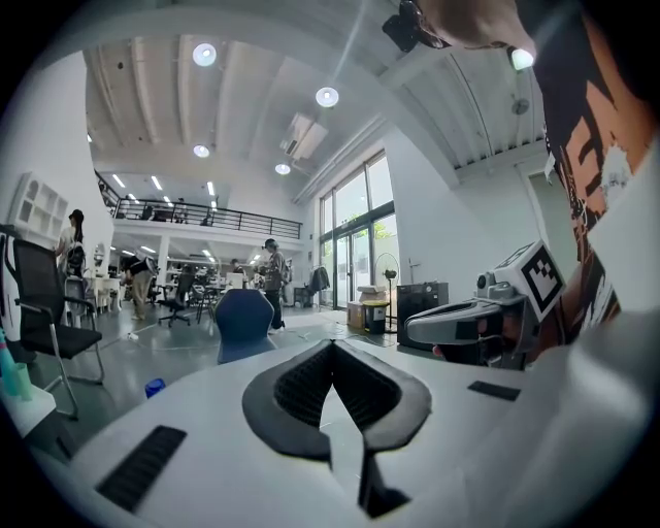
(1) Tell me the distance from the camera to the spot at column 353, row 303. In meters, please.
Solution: Around 3.18m.
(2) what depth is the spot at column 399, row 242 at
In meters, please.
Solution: Around 2.96m.
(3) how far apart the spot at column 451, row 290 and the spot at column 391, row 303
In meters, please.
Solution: Around 1.09m.
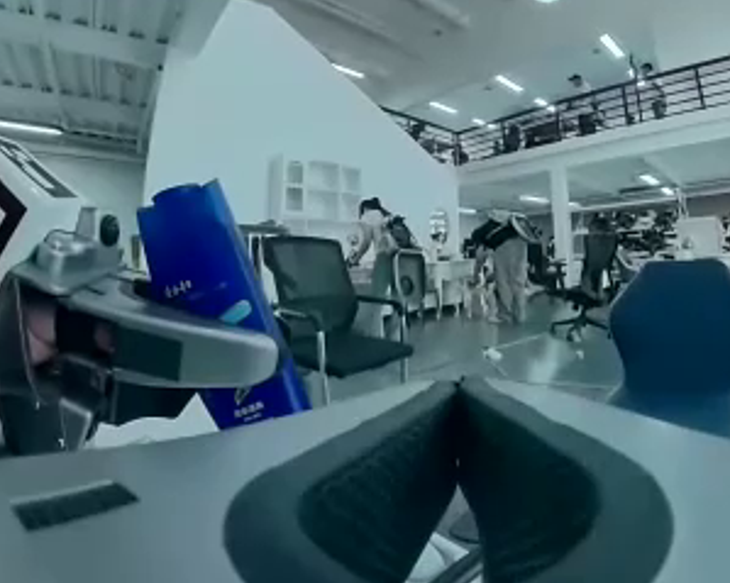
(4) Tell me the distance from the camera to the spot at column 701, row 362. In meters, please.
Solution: Around 0.82m.
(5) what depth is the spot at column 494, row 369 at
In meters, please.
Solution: Around 2.68m.
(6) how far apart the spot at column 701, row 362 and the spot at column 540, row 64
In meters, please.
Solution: Around 7.67m.
